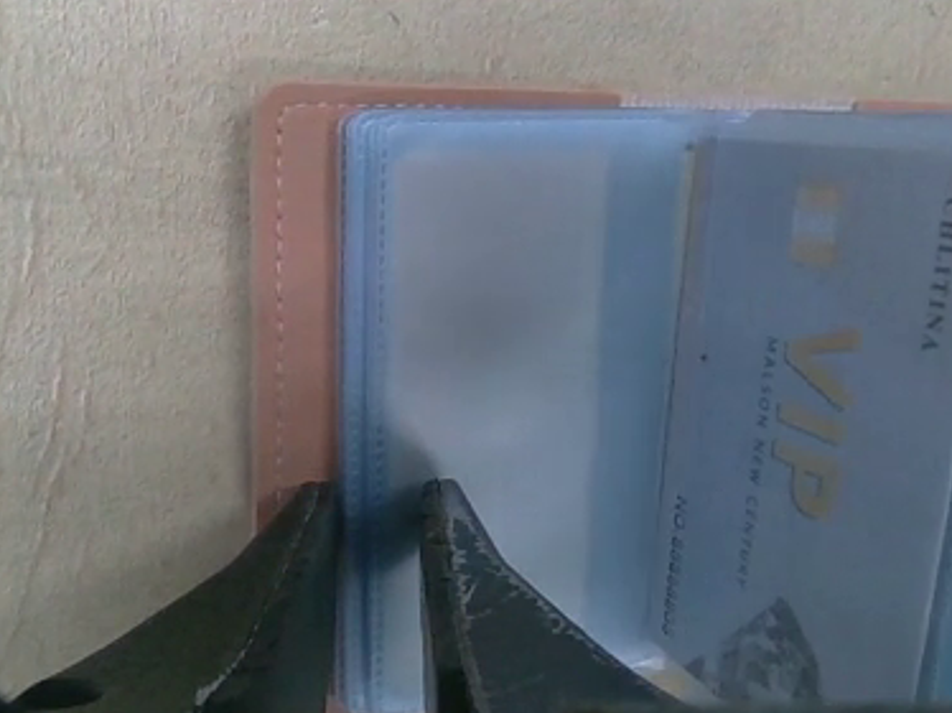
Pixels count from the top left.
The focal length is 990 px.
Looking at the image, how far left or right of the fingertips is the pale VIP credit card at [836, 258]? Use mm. right by 61 mm
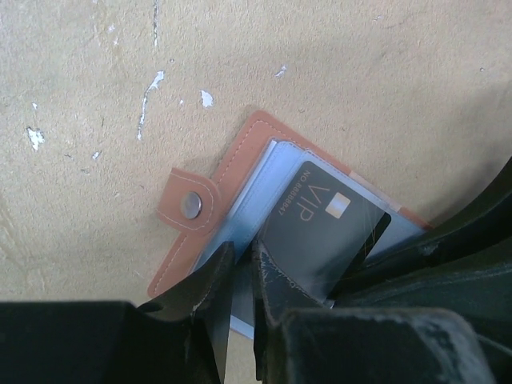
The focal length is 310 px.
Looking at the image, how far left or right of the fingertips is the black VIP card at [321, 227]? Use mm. right by 38 mm
